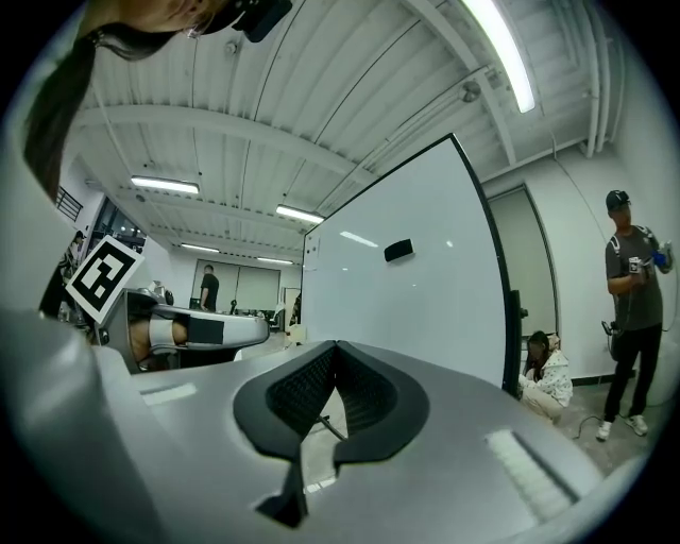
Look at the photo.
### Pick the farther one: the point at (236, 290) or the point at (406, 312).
the point at (236, 290)

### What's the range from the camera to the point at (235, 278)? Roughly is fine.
399 cm

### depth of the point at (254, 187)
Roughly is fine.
213 cm

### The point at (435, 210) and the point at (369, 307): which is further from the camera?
the point at (369, 307)

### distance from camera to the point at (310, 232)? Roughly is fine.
118 cm

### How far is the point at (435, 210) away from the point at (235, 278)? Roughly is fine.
482 cm

